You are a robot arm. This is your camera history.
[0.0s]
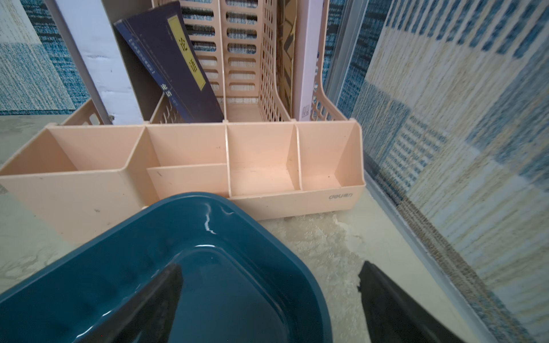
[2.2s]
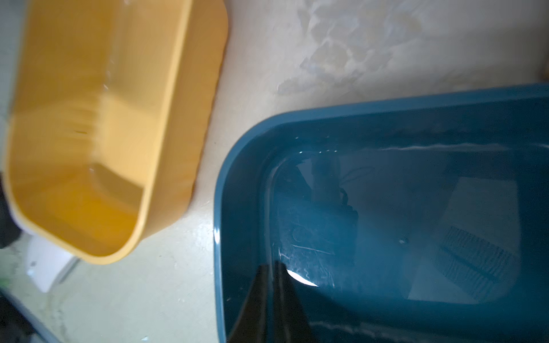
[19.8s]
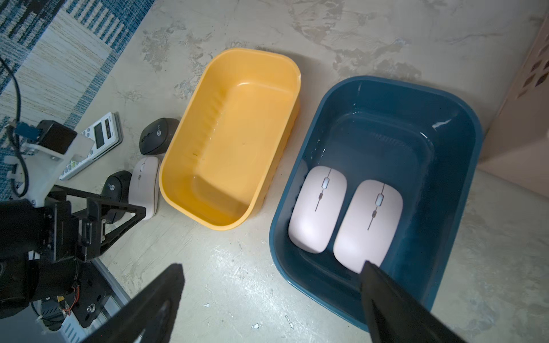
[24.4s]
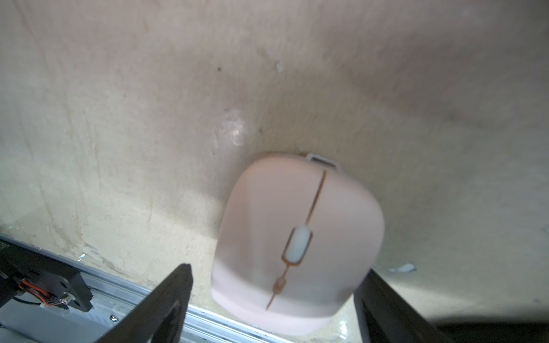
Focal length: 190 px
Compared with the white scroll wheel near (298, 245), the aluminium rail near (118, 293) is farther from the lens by 12.5 cm.
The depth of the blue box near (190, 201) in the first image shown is 18.2 cm.
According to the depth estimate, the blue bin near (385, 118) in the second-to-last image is 27.8 cm from the camera.
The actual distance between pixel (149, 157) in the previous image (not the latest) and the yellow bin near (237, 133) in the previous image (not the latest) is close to 18.4 cm.
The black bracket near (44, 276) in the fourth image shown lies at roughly 18.6 cm from the camera.
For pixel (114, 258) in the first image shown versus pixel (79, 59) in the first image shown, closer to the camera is pixel (114, 258) in the first image shown.
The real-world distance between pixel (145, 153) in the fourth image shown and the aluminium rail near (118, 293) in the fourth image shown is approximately 18.3 cm.
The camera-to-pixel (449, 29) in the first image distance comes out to 22.4 cm.
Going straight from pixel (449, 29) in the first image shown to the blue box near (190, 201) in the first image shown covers 34.0 cm.
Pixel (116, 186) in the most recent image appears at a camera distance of 10.8 cm.
